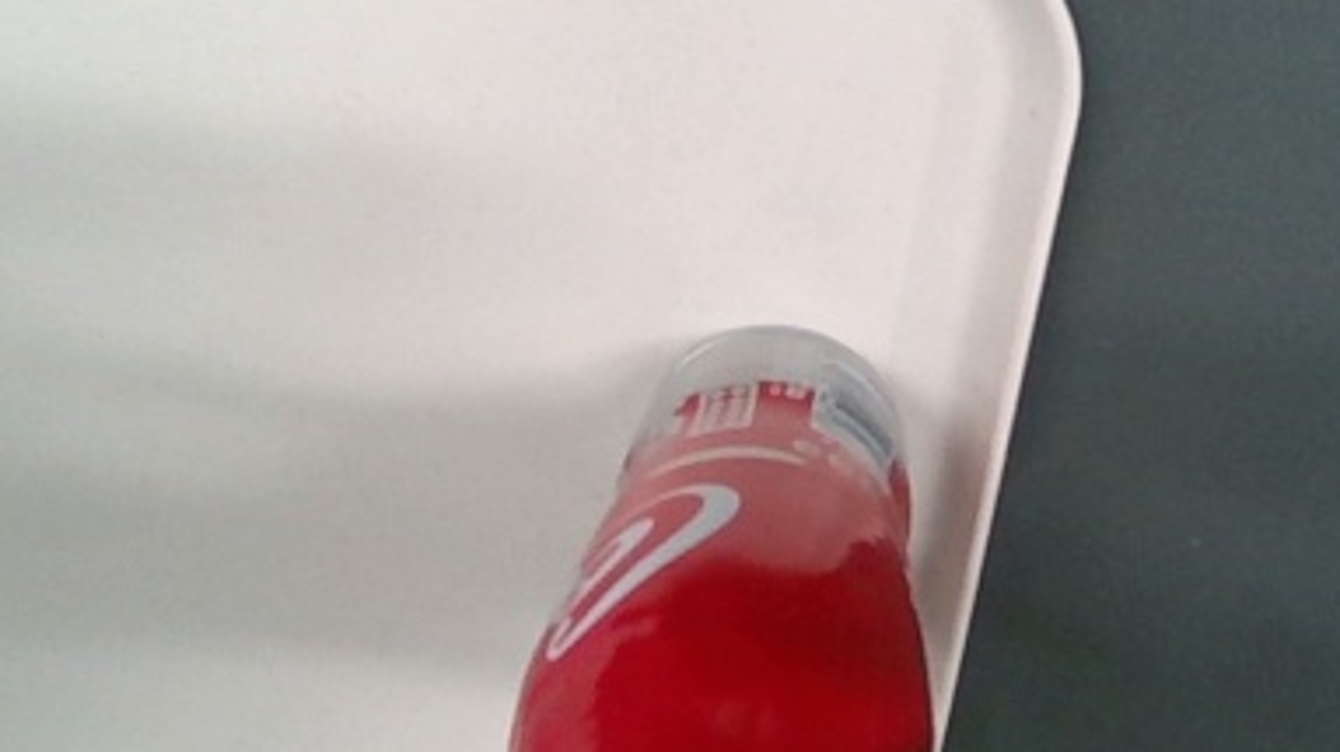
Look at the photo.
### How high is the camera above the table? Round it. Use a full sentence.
The lens's height over the table is 0.26 m.

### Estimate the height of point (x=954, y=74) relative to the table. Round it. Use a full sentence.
Relative to the table, the height of point (x=954, y=74) is 0.00 m.

